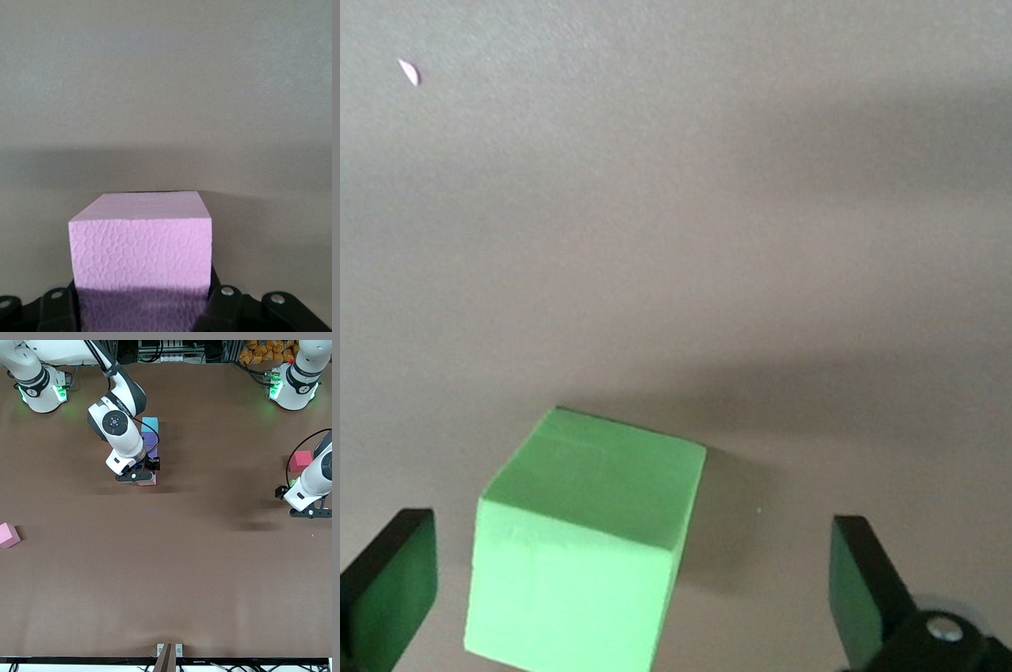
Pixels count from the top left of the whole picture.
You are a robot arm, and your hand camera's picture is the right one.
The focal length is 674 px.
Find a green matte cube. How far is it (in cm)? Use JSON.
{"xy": [584, 548], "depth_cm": 19.2}
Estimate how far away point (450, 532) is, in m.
0.271
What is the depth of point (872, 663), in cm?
9.8
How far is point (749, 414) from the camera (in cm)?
23.9
